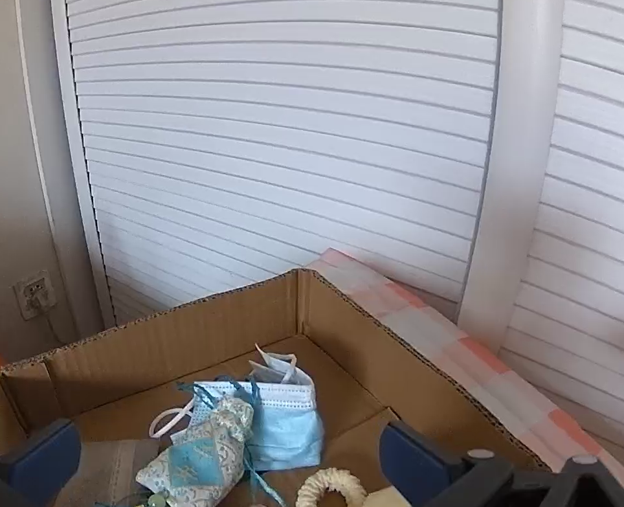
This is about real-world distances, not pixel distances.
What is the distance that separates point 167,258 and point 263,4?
0.456 metres

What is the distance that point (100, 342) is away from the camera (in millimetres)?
302

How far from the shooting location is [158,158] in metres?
0.701

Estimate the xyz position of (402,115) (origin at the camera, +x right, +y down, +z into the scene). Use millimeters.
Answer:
(93, -137, 460)

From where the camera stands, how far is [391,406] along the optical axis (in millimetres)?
322

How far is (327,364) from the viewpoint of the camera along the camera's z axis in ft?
1.218

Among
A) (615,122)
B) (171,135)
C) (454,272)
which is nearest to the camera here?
(615,122)

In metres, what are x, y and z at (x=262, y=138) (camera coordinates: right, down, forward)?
(-0.057, -0.140, 0.573)

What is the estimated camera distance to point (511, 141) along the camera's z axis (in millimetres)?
370

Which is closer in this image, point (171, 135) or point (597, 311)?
point (597, 311)

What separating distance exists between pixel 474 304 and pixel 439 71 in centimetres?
21.9

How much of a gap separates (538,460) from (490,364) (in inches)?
7.48

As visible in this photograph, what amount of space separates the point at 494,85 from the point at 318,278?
9.24 inches

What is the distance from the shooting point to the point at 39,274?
2.863 ft

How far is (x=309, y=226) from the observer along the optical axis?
0.585 m

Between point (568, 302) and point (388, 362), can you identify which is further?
point (568, 302)

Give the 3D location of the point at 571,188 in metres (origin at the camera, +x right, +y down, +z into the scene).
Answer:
(0.216, -0.059, 0.356)

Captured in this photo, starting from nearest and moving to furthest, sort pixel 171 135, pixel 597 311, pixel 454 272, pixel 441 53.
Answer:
pixel 597 311
pixel 441 53
pixel 454 272
pixel 171 135

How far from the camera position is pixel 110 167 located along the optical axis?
78.6 centimetres

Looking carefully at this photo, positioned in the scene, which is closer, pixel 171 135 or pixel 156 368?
pixel 156 368

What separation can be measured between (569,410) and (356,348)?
256 mm

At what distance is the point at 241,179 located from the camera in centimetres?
61.9

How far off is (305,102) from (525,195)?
10.20 inches
